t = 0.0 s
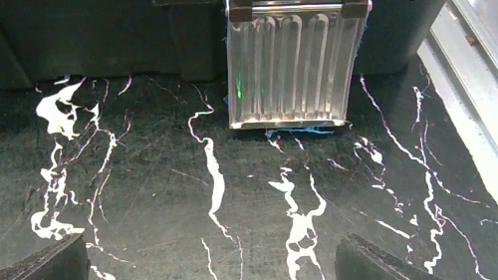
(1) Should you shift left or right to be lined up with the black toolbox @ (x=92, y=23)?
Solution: left
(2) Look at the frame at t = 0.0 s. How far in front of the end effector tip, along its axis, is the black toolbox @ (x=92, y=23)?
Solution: 13.5 cm
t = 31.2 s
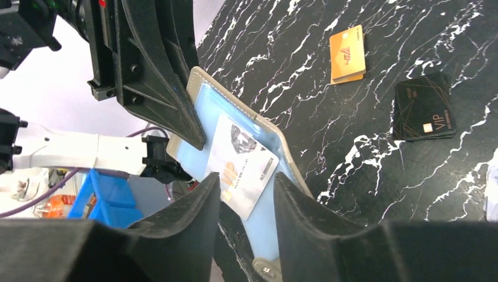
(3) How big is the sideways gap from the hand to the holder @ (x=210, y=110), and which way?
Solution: 2.6 cm left
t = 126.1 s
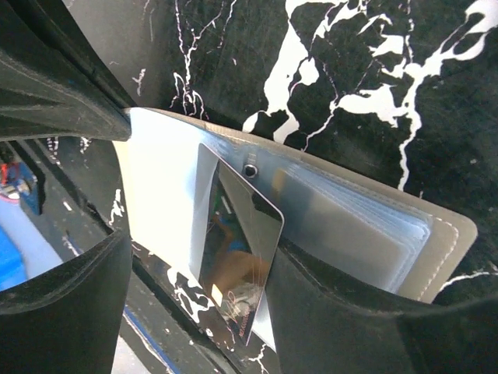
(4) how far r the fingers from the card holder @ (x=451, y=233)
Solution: 9.2 cm
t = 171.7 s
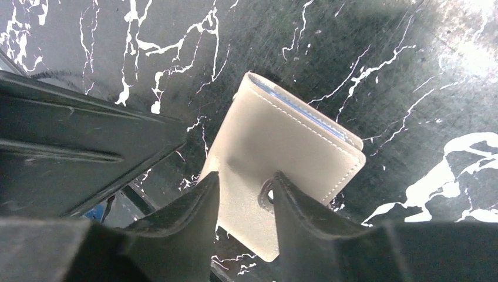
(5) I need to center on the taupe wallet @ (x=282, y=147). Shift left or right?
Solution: right
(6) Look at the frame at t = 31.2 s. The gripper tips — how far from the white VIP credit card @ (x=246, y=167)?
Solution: 3.7 cm
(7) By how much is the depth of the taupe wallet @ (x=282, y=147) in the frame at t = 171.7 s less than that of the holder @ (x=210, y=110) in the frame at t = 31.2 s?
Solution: 5.4 cm
